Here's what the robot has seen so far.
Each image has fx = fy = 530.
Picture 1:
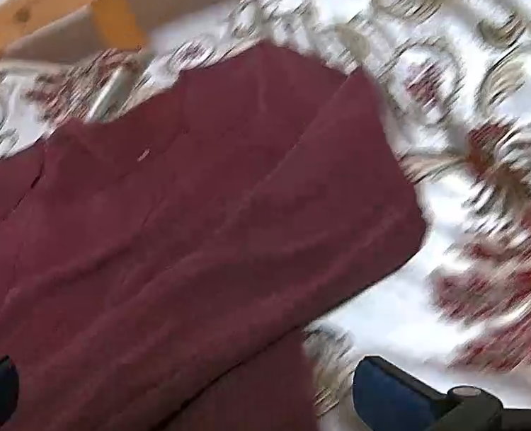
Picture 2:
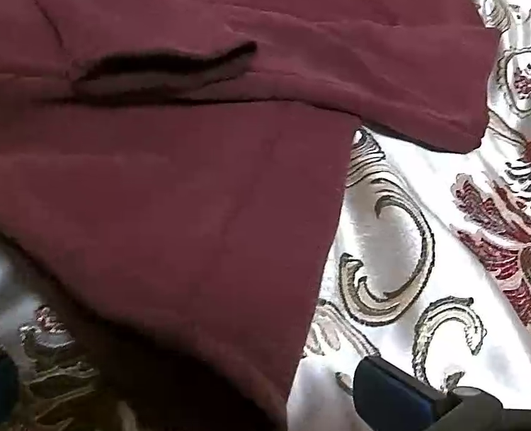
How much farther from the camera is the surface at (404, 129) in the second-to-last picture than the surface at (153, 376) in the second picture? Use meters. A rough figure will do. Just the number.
0.21

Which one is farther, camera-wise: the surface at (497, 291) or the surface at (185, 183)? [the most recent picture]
surface at (497, 291)

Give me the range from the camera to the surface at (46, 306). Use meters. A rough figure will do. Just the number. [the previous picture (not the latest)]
0.34

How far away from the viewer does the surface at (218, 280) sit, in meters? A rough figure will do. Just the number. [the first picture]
0.29

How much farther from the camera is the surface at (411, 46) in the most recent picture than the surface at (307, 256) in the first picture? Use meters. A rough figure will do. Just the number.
0.07

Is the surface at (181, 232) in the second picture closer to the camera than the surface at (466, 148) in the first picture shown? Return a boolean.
true

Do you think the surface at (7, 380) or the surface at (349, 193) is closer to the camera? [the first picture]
surface at (7, 380)

